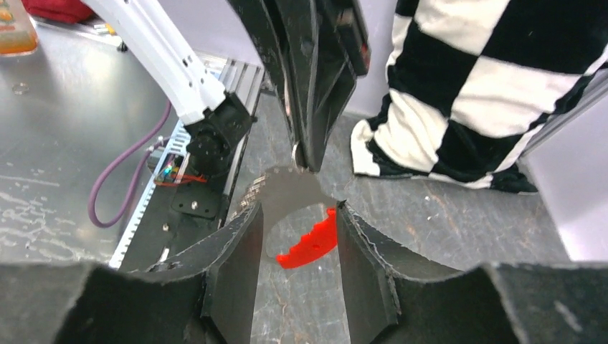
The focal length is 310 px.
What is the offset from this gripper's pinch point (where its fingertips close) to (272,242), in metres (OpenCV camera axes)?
(-0.045, 0.093, 0.341)

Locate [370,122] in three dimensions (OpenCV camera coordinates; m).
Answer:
(0.147, -0.109, 0.673)

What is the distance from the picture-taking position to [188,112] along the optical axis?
0.41 m

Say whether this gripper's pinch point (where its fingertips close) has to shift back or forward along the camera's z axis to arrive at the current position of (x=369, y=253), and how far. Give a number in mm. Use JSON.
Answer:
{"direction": "back", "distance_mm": 65}

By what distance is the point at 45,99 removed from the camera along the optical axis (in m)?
0.53

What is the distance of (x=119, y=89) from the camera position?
58.5cm

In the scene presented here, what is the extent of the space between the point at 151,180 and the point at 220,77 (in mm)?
295

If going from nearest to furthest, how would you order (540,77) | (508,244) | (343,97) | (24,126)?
(343,97) < (540,77) < (24,126) < (508,244)

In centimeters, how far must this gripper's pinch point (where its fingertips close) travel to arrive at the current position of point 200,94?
31.0

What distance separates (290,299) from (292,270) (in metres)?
0.04

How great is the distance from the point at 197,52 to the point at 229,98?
356 millimetres

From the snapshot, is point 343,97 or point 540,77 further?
point 540,77

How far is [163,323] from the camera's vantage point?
1.90 inches

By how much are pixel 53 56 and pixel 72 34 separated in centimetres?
8.0

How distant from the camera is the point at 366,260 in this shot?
81 millimetres

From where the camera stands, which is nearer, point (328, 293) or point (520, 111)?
point (328, 293)

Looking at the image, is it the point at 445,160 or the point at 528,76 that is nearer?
the point at 528,76

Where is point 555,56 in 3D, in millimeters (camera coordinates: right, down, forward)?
(349, -160, 424)

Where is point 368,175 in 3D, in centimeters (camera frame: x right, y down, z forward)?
(13.1, 0.4, 61.9)

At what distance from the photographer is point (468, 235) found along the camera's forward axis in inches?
23.78

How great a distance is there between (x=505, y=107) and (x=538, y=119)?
83mm

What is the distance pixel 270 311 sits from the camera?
0.43m

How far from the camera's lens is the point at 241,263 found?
92 millimetres

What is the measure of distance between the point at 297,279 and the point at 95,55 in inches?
23.30

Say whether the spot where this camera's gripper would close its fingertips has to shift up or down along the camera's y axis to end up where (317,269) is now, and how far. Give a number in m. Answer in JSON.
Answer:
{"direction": "down", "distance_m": 0.135}

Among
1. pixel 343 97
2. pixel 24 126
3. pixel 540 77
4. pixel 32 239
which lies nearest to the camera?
pixel 343 97

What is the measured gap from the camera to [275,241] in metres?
0.49
